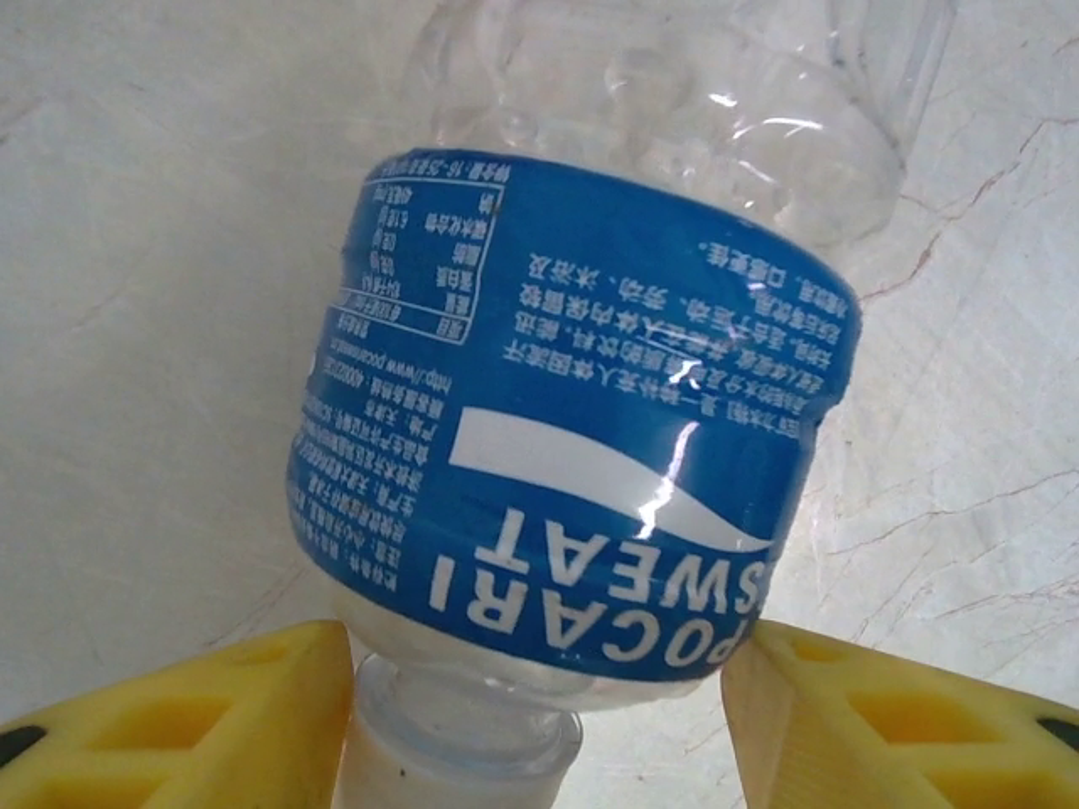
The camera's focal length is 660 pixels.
<question>If you cut the photo vertically between the white cap at (395, 766) and the blue Pocari Sweat label at (579, 371), would the blue Pocari Sweat label at (579, 371) be on the left-hand piece?
A: no B: yes</question>
<answer>A</answer>
<question>To shift a zoomed-in viewing window from the blue Pocari Sweat label at (579, 371) over to the white cap at (395, 766), would the window move right or left?
A: right B: left</question>
<answer>B</answer>
<question>Taking image rows numbered from the top, is the row of the white cap at (395, 766) minus the row of the blue Pocari Sweat label at (579, 371) negative or positive?
A: positive B: negative</question>
<answer>A</answer>
